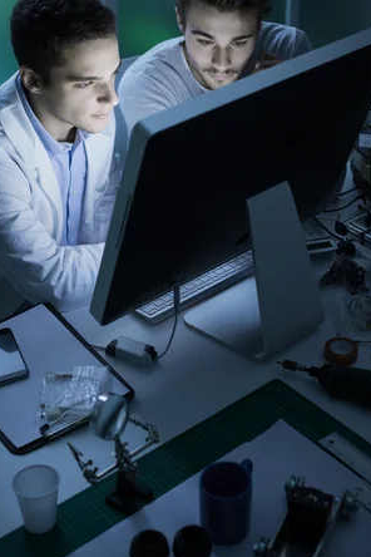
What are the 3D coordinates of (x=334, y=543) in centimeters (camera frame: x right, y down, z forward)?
(22, 40, 126)

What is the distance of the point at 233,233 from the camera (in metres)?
1.53

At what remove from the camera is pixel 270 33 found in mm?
2416

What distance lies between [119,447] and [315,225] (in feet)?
2.79

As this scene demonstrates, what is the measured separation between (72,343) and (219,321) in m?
0.30

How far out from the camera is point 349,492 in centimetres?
131

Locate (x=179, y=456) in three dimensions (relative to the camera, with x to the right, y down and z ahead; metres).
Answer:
(-0.01, 0.30, 1.41)

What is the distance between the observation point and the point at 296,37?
7.84 ft

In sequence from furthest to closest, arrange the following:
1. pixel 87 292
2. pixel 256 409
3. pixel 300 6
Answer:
pixel 300 6, pixel 87 292, pixel 256 409

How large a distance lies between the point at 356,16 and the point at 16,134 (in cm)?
185

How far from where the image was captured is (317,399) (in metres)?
1.51

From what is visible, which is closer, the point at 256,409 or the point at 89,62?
the point at 256,409

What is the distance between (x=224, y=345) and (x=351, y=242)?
1.38 ft

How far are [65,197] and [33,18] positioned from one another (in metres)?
0.46

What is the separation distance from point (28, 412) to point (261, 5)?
1.18 metres

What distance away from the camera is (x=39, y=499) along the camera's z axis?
125 centimetres

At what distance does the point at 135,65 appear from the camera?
2.29 metres

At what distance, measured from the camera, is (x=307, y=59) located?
133cm

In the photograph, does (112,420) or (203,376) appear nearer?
(112,420)

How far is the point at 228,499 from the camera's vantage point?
1.21m

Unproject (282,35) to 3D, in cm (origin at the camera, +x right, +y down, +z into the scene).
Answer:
(27, -69, 240)

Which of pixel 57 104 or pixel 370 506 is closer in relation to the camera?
pixel 370 506

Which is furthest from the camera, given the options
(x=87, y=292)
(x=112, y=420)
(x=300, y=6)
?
(x=300, y=6)
